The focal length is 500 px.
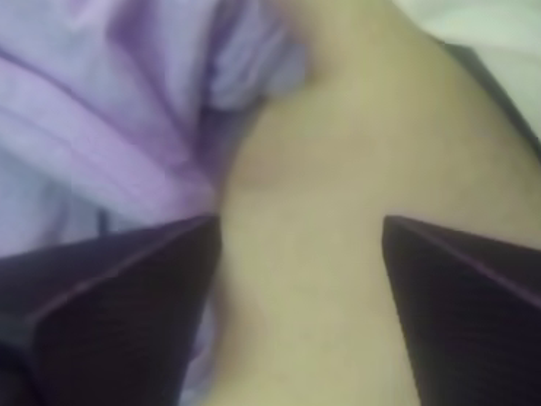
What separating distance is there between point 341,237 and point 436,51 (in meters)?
0.078

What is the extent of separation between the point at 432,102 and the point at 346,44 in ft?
0.126

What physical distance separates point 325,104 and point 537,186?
0.090 m

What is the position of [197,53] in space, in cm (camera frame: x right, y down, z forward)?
(-2.2, -4.4, 14.3)

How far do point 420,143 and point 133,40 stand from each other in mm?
107

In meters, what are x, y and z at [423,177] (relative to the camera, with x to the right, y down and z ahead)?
(0.057, -0.008, 0.181)

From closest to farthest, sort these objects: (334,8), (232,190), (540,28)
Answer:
(540,28)
(334,8)
(232,190)

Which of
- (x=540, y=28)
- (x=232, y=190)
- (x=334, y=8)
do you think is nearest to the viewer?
(x=540, y=28)

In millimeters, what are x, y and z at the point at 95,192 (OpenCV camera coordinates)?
(-52, -2, 142)

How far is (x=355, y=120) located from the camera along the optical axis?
0.587ft

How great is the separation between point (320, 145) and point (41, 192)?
0.116 meters

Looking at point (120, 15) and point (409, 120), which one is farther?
point (409, 120)

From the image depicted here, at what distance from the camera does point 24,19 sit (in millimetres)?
137

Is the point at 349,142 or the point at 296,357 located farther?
the point at 296,357

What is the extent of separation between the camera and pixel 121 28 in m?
0.135

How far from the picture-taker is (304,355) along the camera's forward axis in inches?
8.03

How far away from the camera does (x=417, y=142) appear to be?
0.178m

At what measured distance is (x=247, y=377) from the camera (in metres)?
0.209

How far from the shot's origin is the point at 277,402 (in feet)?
0.693

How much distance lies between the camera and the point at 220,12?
142mm

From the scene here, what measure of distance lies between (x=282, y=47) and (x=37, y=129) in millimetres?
86

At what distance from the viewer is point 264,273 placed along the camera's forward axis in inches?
7.75

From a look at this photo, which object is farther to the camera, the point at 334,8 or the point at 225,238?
the point at 225,238
